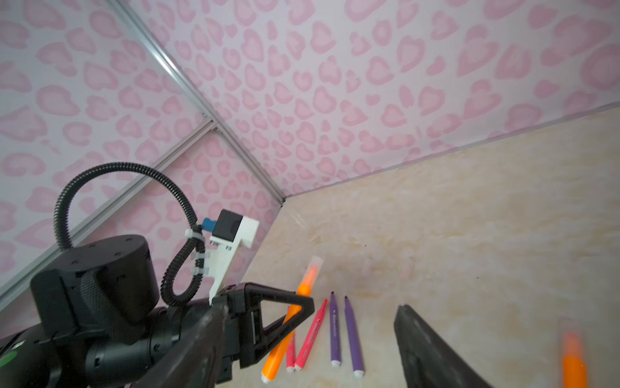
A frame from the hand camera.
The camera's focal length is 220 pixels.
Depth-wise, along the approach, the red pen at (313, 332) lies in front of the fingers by 0.196 m.
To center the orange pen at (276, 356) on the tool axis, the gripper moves 0.032 m to the left and 0.160 m down.
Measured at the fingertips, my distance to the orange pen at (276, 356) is 0.178 m.
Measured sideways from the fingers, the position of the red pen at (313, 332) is 0.013 m to the right.
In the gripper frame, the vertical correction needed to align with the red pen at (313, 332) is 0.315 m down.
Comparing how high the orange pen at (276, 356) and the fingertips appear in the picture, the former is lower.
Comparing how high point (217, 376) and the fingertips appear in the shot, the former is lower.
